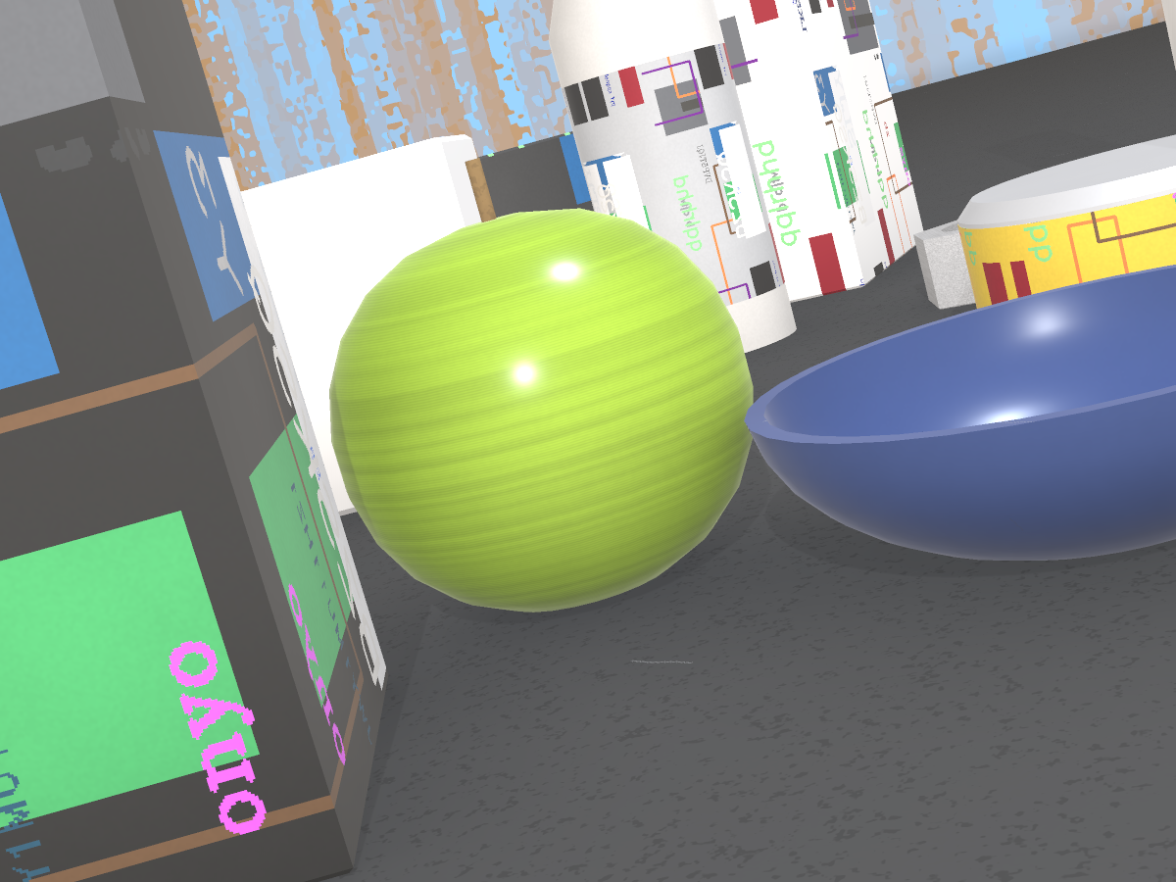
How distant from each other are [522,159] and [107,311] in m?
0.364

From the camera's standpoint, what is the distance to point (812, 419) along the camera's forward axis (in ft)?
0.901

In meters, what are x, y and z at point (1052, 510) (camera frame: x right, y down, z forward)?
(0.058, 0.009, 0.211)

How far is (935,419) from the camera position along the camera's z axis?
0.287 m

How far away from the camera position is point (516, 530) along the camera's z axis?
0.252 metres

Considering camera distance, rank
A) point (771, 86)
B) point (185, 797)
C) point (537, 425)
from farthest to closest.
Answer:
point (771, 86) → point (537, 425) → point (185, 797)

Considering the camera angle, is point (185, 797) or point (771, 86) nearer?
point (185, 797)

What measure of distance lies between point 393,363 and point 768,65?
344mm

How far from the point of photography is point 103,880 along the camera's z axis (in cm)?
19.3

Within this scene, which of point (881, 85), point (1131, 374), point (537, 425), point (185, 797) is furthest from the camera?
point (881, 85)

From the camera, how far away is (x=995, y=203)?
383 mm

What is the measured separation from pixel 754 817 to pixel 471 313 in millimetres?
99

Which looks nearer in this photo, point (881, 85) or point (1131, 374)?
point (1131, 374)

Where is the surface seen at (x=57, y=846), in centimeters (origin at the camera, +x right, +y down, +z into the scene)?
(-6.0, 4.6, 19.2)

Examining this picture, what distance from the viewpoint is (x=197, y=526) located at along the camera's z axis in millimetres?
187

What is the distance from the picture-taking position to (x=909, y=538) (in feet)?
0.754

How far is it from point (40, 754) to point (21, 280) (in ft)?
0.174

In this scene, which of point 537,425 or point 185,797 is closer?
point 185,797

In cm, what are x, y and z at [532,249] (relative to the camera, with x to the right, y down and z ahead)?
(-0.8, -2.9, 25.7)

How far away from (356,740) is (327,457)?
20.2 centimetres

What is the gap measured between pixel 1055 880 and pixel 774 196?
44.6 centimetres

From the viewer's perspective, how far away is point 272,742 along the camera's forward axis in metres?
0.191

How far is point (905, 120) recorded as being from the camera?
1814 mm
